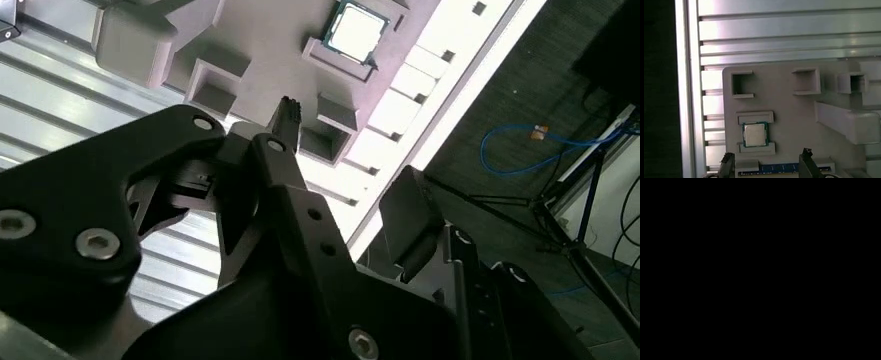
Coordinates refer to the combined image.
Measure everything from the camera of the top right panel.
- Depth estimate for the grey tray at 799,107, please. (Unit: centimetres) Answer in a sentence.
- The distance from the camera to the grey tray at 799,107 is 34.0 centimeters.
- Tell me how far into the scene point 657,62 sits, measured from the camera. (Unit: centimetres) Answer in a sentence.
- In camera coordinates, point 657,62 has a depth of 117.3 centimeters.
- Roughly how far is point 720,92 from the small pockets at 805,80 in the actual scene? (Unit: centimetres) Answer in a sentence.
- Measured in 3D, the distance from point 720,92 to the small pockets at 805,80 is 13.7 centimeters.
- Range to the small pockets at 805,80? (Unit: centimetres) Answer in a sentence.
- From the look of it, the small pockets at 805,80 are 33.9 centimeters from the camera.
